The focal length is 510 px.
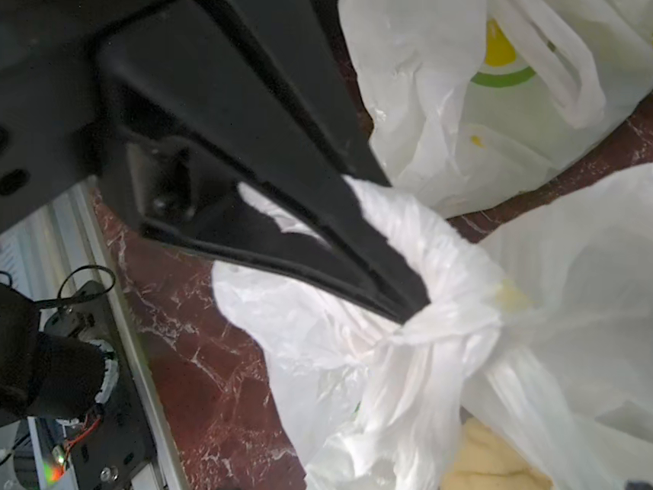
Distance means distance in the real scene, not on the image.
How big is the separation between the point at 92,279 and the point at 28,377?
16.5 centimetres

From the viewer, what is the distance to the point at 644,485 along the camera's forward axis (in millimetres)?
83

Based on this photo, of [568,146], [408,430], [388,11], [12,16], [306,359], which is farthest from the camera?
[568,146]

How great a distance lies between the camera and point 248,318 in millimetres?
160

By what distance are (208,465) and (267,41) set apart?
0.396 meters

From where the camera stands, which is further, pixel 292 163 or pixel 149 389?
pixel 149 389

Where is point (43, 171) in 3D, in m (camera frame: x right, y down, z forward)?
(-0.058, -0.015, 0.123)

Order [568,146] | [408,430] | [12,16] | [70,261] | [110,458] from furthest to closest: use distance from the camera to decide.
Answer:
1. [70,261]
2. [110,458]
3. [568,146]
4. [408,430]
5. [12,16]

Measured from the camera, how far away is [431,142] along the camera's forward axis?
29.2cm

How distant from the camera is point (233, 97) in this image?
4.10 inches

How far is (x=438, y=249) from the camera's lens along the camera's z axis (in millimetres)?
106

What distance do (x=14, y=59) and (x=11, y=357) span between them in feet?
1.282

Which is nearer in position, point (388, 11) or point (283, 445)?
point (388, 11)

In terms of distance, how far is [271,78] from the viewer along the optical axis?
0.113 metres

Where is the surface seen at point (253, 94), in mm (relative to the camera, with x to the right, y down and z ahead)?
(-13, -28, 106)

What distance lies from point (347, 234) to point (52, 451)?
0.523 m

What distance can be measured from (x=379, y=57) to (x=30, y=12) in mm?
238

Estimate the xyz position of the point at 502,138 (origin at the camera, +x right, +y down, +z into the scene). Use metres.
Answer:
(0.119, -0.067, 0.327)

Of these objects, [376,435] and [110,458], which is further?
[110,458]

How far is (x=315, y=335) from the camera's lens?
0.148 meters

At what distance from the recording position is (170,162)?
12.8 centimetres

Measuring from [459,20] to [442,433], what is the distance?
8.38 inches

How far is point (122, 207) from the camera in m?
0.141
